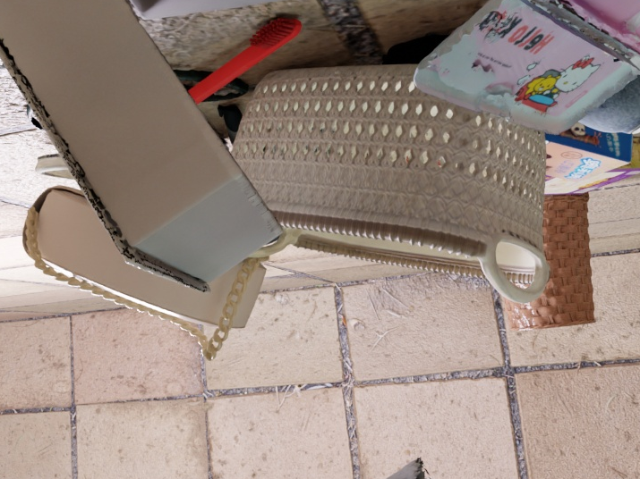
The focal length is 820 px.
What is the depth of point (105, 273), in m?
0.72
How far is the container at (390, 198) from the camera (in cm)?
60.6
